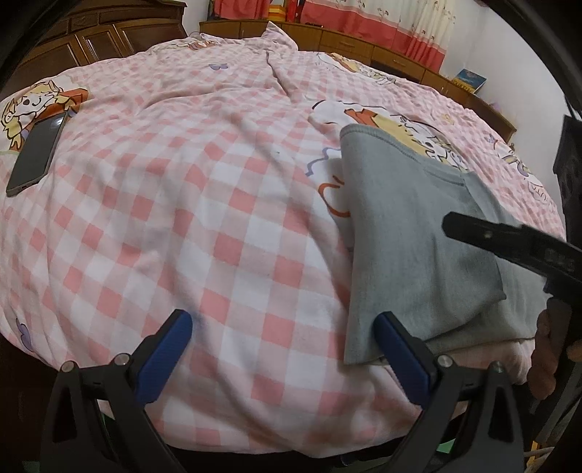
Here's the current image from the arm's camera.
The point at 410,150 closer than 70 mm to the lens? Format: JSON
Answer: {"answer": false}
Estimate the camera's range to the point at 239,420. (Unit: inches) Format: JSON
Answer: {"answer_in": 3.7}
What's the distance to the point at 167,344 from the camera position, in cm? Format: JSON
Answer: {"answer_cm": 8.1}
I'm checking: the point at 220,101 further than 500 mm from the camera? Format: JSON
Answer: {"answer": false}
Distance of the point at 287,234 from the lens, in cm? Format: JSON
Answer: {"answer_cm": 13.7}
